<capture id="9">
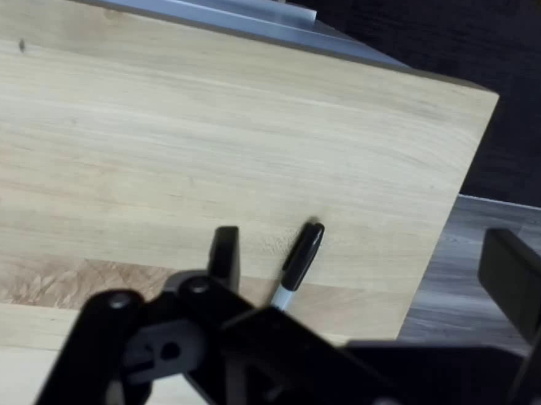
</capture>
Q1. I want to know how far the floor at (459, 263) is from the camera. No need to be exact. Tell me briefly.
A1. The camera is 1.42 m from the floor at (459, 263).

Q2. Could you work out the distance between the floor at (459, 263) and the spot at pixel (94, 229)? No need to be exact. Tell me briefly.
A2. I'd say 1.35 m.

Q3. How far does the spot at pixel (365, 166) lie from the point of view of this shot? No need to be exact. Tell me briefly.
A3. Approximately 0.28 m.

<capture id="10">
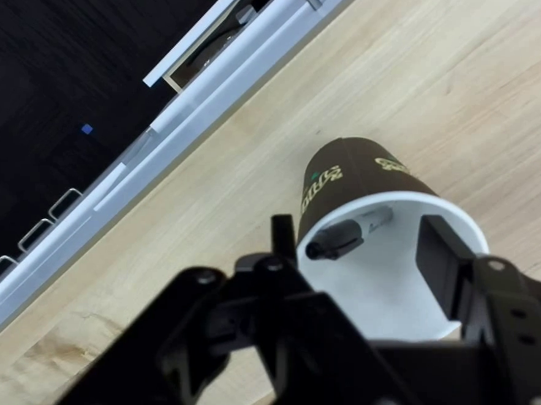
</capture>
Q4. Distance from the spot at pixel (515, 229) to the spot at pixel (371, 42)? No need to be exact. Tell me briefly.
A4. They're about 0.17 m apart.

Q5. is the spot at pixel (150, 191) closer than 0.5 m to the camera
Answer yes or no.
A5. yes

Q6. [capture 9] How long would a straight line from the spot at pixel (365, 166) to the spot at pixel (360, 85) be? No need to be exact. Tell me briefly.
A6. About 0.05 m apart.

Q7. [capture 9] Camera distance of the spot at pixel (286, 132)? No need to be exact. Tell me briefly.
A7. Looks like 0.27 m.

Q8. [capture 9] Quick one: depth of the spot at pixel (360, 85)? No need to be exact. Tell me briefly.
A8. Somewhere near 0.26 m.

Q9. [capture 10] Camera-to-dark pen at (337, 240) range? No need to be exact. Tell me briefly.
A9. That's 0.20 m.

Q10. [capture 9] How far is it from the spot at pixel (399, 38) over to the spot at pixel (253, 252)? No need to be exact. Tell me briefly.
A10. Roughly 0.94 m.

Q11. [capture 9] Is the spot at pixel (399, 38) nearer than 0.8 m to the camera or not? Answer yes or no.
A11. no

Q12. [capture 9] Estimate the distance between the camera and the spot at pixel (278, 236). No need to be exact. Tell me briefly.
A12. About 0.30 m from the camera.

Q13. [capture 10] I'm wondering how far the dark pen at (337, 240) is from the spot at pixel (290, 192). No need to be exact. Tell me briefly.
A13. That's roughly 0.11 m.

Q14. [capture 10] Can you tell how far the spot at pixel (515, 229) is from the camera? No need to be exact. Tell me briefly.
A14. It's 0.31 m away.

